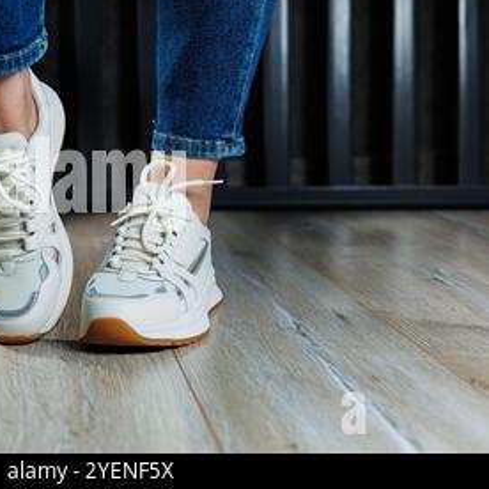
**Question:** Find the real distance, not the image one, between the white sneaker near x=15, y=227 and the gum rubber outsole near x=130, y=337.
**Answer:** 0.5 ft

